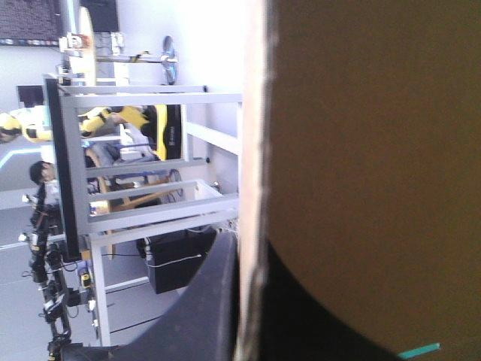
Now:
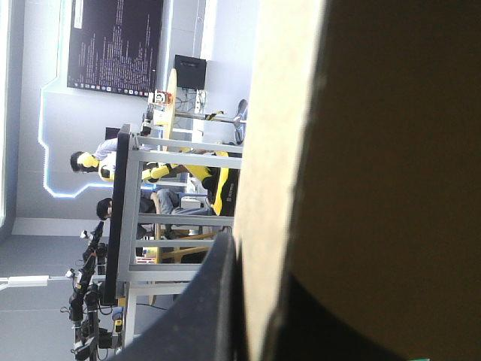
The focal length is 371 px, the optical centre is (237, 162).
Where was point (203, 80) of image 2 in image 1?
[116, 20]
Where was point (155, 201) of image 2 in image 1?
[93, 156]
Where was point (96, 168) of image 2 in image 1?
[19, 130]
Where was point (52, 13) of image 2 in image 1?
out of view
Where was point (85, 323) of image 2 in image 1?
[51, 282]
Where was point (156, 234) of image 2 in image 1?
[103, 189]
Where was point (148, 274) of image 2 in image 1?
[106, 223]
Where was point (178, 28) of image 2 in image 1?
out of view
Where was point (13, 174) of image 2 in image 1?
out of view
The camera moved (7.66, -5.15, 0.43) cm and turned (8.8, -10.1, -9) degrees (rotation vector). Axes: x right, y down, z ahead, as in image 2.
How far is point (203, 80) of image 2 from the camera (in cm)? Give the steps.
Match in image 1: (116, 20)
Lens distortion: small
With the camera's turn undone = (116, 20) rotated by (-8.8, 10.1, 9) degrees = (206, 75)
Disparity in y = 75 - 80 = -5 px, too small to triangulate
Depth by eye ≈ 536.5 cm
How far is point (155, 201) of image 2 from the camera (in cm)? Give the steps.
Match in image 1: (93, 156)
Lens distortion: small
With the camera's turn undone = (93, 156) rotated by (-8.8, 10.1, 9) degrees = (162, 196)
Disparity in x = 162 - 155 = 7 px, too small to triangulate
Depth by eye ≈ 439.7 cm
